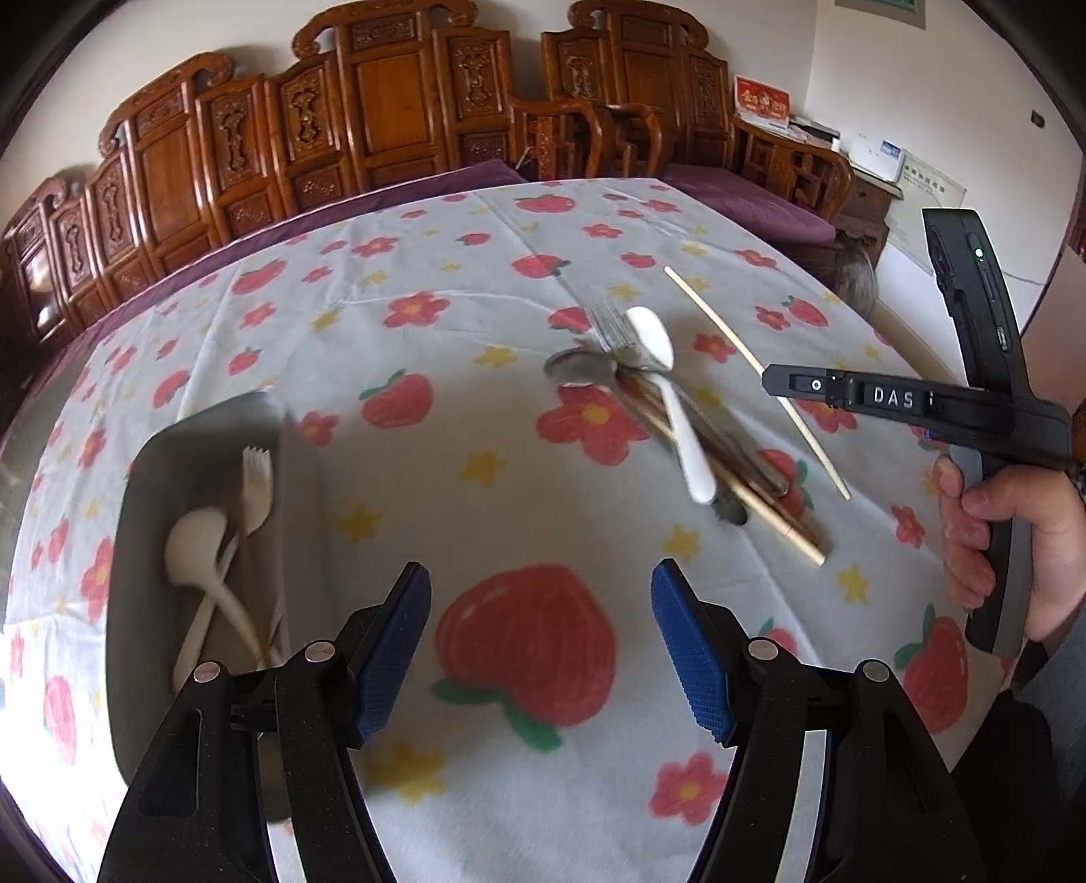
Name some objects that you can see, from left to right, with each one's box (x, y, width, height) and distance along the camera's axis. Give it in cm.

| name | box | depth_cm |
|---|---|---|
| purple seat cushion | [27, 159, 499, 240] | 89.5 |
| white plastic spoon | [165, 508, 102, 161] | 16.4 |
| white plastic fork | [172, 448, 109, 245] | 20.1 |
| metal spoon | [544, 348, 204, 178] | 27.3 |
| metal spoon | [545, 346, 245, 155] | 27.3 |
| metal fork | [587, 302, 202, 196] | 29.9 |
| wooden chopstick | [619, 369, 198, 176] | 26.0 |
| wooden chopstick | [622, 383, 204, 183] | 20.2 |
| white plastic spoon | [625, 306, 92, 199] | 27.5 |
| purple seat cushion | [663, 164, 173, 81] | 76.8 |

